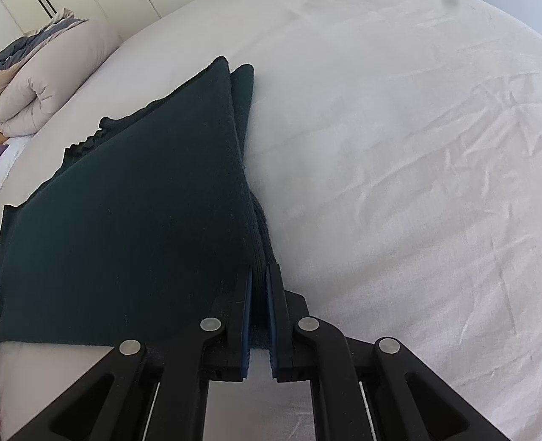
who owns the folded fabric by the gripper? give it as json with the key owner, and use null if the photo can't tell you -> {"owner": null}
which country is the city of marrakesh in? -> morocco
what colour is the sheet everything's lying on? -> the sheet is white.
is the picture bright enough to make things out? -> yes, it's well lit
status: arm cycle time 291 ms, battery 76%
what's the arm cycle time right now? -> 291 ms
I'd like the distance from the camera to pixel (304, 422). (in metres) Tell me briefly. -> Pixel (304, 422) is at a depth of 0.125 m.
